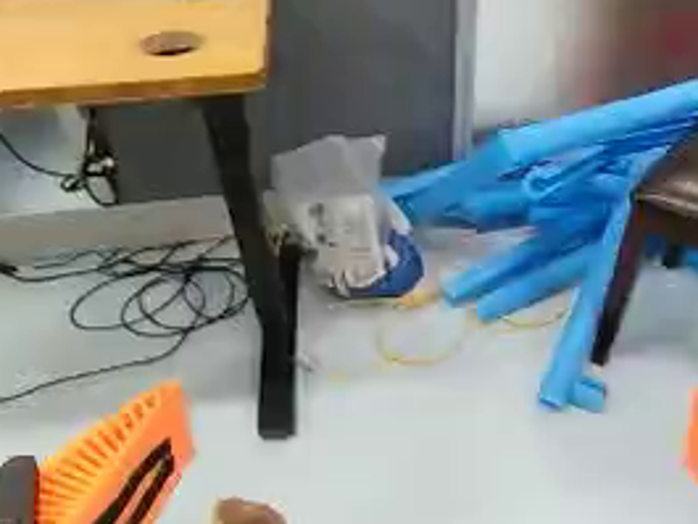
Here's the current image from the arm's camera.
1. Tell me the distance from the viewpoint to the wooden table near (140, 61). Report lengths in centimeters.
around 76.9 centimeters
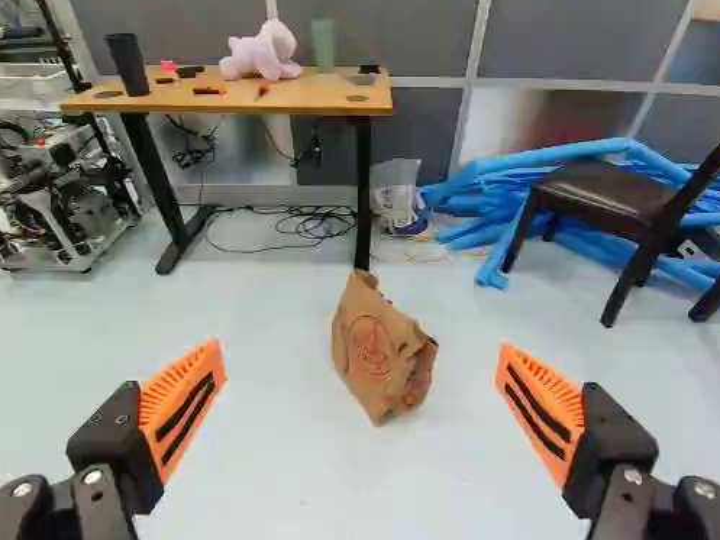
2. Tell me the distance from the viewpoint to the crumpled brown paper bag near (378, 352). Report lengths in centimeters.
around 99.2 centimeters
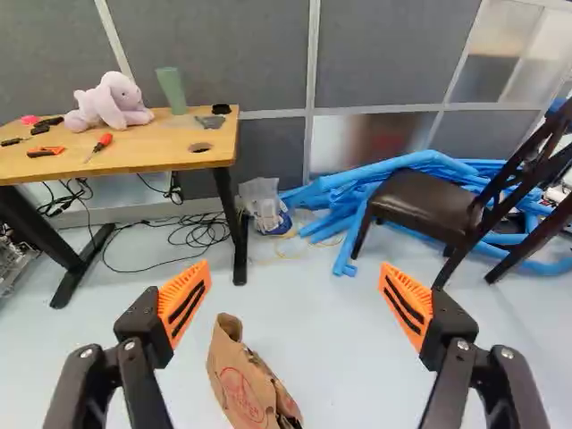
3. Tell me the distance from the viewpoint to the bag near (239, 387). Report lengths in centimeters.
around 62.8 centimeters
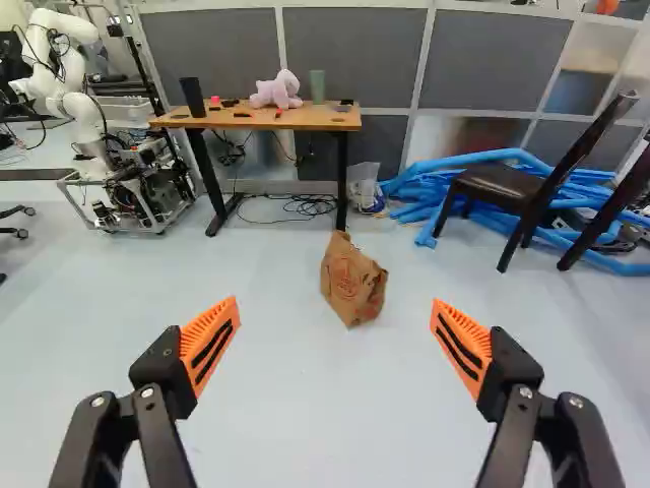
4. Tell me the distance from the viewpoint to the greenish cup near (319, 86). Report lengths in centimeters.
around 141.0 centimeters
